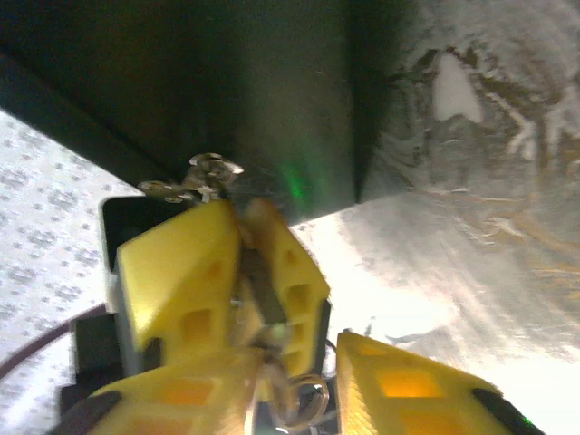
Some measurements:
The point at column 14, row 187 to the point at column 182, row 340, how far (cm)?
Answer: 70.4
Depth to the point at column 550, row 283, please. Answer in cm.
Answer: 7.6
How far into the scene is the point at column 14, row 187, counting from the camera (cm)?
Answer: 61.8
